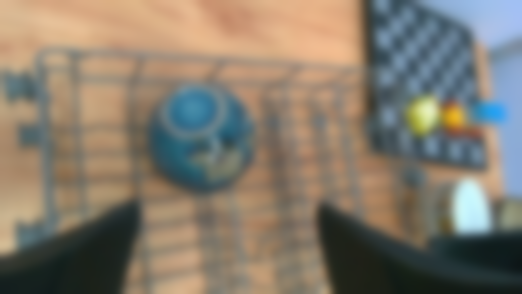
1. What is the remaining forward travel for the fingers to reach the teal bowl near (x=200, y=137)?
12.4 centimeters
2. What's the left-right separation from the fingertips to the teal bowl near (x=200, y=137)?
Left: 2.7 centimeters
